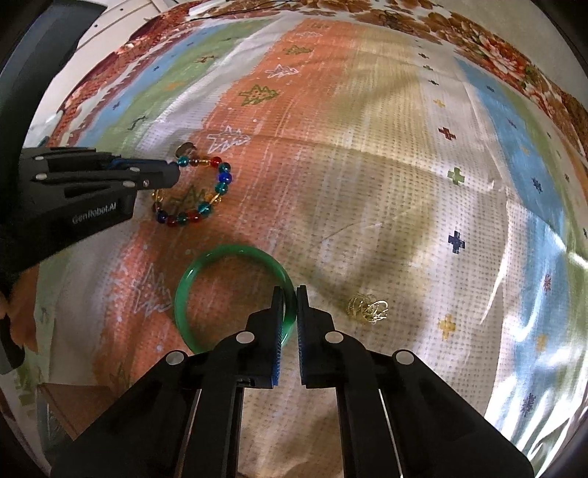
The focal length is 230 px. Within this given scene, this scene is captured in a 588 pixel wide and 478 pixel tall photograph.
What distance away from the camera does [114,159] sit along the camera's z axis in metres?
0.113

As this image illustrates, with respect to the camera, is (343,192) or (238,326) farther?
(343,192)

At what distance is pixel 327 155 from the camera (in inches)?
6.18

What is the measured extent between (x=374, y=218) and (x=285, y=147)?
85 mm

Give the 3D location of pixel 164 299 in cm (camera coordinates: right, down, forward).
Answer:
(-8.5, 3.8, 12.8)

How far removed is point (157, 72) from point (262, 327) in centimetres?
43.9

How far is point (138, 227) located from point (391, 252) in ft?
0.599

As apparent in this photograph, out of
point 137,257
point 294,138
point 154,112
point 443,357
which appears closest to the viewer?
point 443,357

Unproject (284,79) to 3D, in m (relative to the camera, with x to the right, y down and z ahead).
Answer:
(-0.009, -0.178, 0.203)

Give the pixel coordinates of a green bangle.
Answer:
[226, 251]

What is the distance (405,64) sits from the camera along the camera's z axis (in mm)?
215

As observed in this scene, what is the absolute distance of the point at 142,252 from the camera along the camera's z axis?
0.459 ft

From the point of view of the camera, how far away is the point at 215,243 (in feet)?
0.459

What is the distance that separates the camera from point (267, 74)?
21.1cm

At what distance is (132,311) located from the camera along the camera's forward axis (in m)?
0.124

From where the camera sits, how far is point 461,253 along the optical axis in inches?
4.84

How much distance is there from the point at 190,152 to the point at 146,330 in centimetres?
14.5

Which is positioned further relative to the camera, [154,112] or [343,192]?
[154,112]
